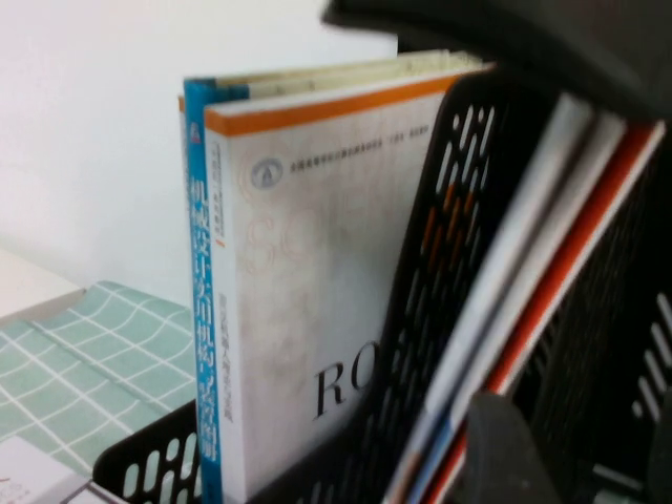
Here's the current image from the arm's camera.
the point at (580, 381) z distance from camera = 12.8 in
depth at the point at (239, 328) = 10.1 in
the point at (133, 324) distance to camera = 28.4 in
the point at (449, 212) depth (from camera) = 14.3 in
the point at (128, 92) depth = 26.7 in
